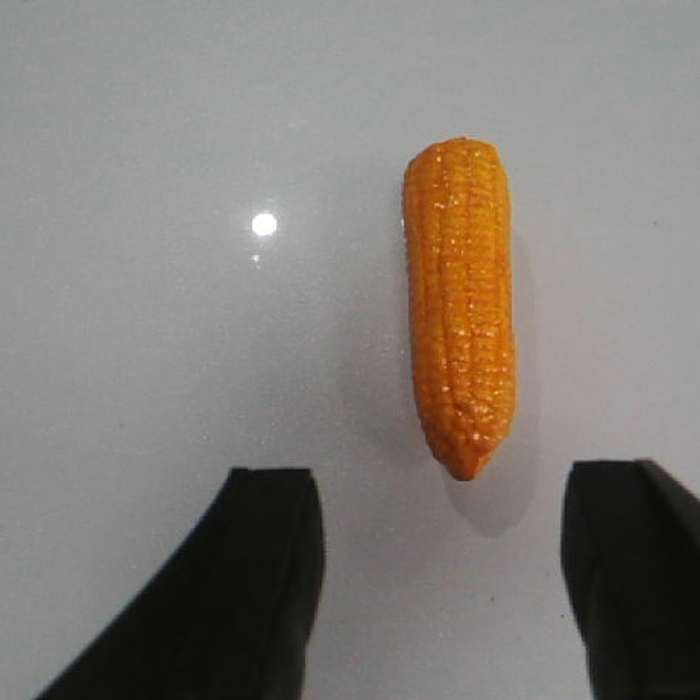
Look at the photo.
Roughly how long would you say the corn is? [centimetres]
13.3
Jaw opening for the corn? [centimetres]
3.7
